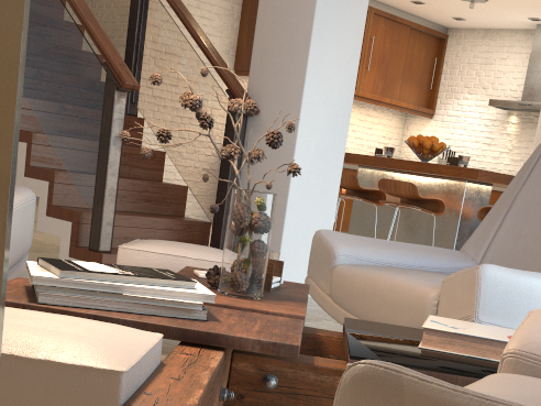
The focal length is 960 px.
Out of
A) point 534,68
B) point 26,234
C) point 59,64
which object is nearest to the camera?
point 26,234

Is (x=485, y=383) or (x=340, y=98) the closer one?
(x=485, y=383)

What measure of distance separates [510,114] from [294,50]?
291 inches

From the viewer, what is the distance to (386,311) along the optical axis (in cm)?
331

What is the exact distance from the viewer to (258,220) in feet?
8.15

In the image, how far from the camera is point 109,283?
6.66ft

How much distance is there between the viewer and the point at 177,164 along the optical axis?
6.16 meters

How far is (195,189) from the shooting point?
6.04 metres

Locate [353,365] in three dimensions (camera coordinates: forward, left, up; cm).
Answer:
(106, -9, -18)

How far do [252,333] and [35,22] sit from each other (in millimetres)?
4126

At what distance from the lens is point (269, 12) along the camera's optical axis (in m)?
5.79

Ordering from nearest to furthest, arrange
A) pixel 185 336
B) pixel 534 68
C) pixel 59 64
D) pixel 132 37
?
pixel 185 336 → pixel 59 64 → pixel 132 37 → pixel 534 68

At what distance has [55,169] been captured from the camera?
5.59 metres

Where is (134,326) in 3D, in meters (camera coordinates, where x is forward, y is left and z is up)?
(1.96, 0.28, -0.25)

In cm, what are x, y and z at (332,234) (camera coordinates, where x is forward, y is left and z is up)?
(376, -24, -13)

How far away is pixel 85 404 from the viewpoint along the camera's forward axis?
1.40m

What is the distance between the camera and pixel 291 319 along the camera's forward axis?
227cm

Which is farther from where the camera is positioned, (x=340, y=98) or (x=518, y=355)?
(x=340, y=98)

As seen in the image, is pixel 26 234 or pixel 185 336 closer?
pixel 185 336

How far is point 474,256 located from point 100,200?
7.02 ft

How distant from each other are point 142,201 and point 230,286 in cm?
349

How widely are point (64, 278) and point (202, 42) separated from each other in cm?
416

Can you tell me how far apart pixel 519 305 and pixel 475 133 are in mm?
9982
